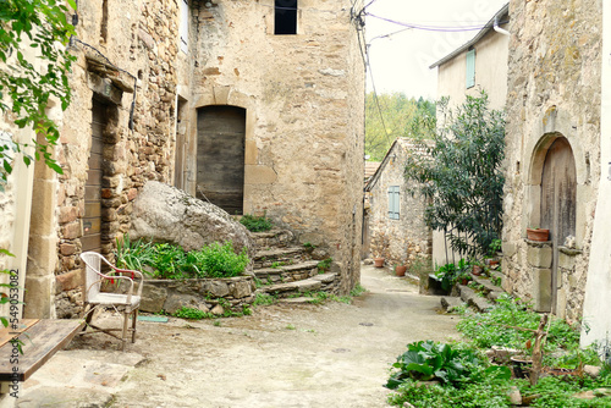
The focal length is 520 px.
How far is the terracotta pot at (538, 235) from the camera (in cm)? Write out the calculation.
Endpoints: (526, 235), (549, 235)
Physical size ~ 26.5 cm
Size in pixels = 549 - 526 = 23 px
Distance from the camera = focal length * physical size / size in pixels = 520 * 26.5 / 23 = 599.1 cm
